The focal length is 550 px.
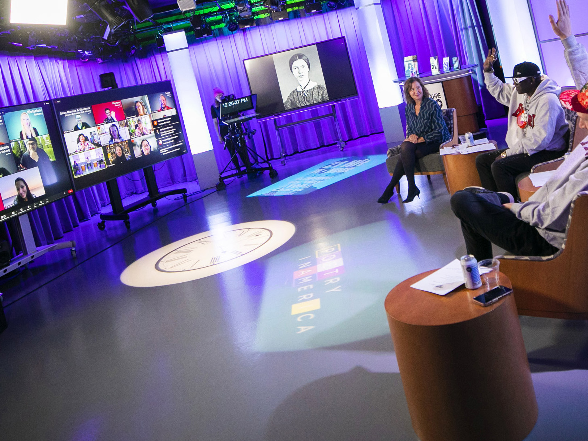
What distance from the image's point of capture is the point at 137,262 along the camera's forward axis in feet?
18.6

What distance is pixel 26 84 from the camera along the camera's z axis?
840 centimetres

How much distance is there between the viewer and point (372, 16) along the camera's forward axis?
9922 mm

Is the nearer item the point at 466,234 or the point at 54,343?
the point at 466,234

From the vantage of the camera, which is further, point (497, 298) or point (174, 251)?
point (174, 251)

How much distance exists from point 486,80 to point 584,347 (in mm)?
3155

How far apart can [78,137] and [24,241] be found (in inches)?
58.4

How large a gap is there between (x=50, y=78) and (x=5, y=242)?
13.5ft

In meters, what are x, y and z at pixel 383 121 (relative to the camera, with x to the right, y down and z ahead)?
(1.68, -1.84, 10.30)

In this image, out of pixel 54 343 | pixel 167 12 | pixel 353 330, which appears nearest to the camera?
pixel 353 330

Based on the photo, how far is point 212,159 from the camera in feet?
31.6

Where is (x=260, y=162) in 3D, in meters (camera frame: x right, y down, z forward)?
(-0.63, -1.10, 10.58)

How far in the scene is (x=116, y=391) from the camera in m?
2.99

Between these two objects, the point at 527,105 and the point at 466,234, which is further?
the point at 527,105

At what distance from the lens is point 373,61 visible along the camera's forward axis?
1008 cm

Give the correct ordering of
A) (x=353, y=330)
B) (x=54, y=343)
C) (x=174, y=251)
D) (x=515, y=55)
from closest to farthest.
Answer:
(x=353, y=330), (x=54, y=343), (x=174, y=251), (x=515, y=55)

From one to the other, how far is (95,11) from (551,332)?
653cm

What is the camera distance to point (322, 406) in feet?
7.72

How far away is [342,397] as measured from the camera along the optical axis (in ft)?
7.79

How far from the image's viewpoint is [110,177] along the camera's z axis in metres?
7.45

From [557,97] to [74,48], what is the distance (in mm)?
7387

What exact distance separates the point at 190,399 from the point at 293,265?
1849 millimetres

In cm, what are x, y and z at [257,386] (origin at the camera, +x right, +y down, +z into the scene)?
(-17, 80, 267)
